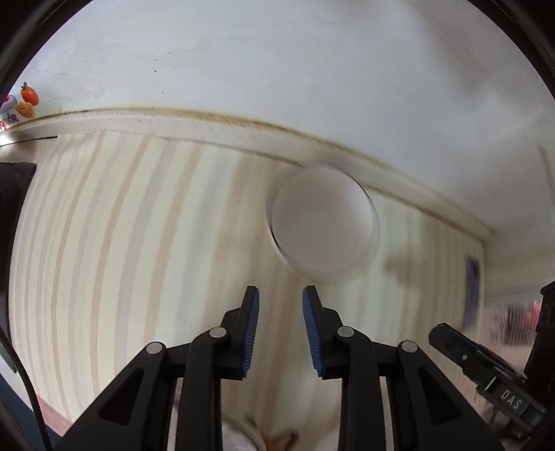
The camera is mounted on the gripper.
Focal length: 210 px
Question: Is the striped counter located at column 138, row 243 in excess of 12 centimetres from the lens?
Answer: Yes

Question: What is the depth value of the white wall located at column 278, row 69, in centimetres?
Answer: 13.9 centimetres

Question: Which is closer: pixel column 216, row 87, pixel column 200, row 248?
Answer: Pixel column 216, row 87

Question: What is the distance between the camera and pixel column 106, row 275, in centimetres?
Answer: 18.1 centimetres

